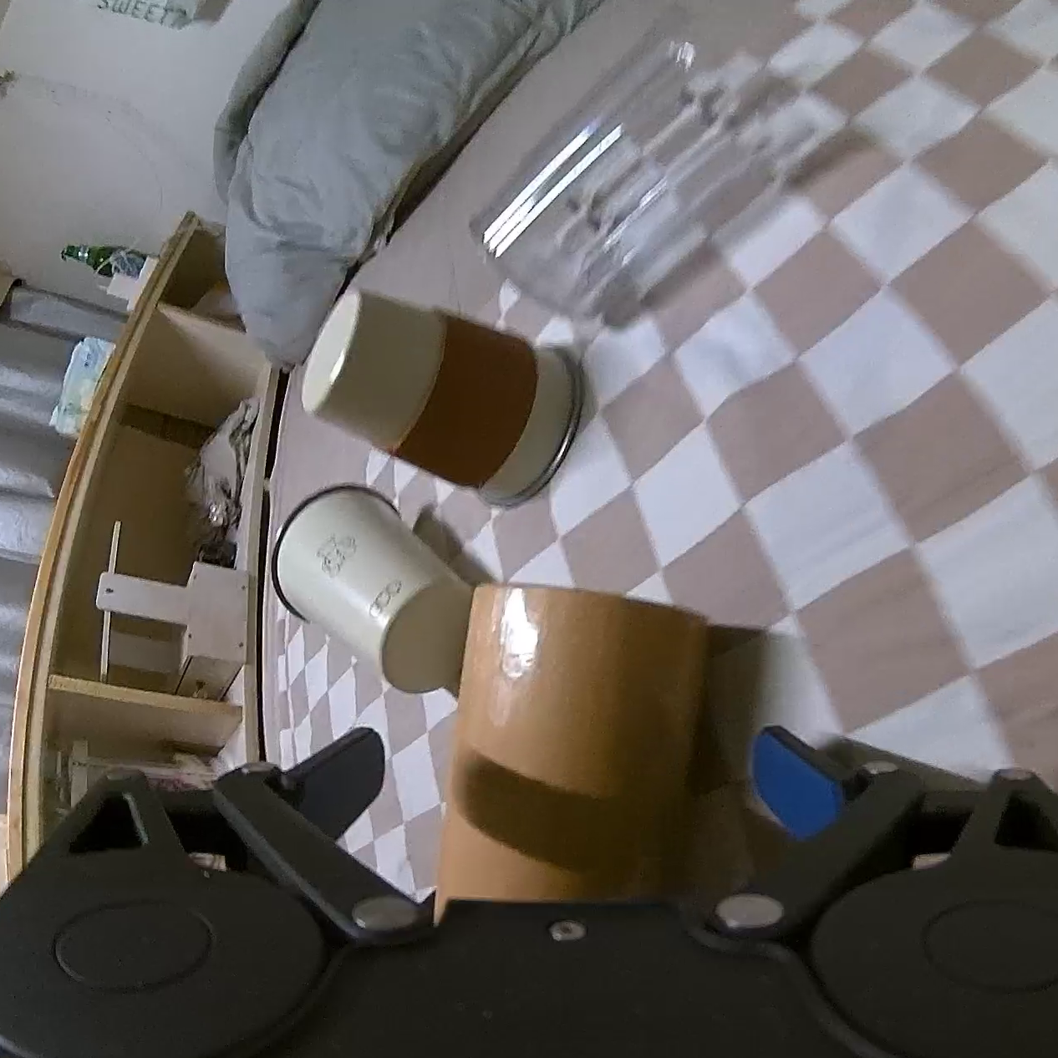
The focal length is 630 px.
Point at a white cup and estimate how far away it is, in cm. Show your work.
Position in the image: (352, 571)
Endpoints: (344, 641), (419, 539)
Apparent span = sqrt((419 - 344)^2 + (641 - 539)^2) = 127 px
Real span: about 5.9 cm
Distance from the camera = focal length * real span / apparent span = 630 * 5.9 / 127 = 29.3 cm
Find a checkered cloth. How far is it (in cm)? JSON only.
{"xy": [918, 435], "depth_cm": 15.1}
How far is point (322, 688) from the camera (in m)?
0.42
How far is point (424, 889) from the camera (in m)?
0.29
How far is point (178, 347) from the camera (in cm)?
91.3
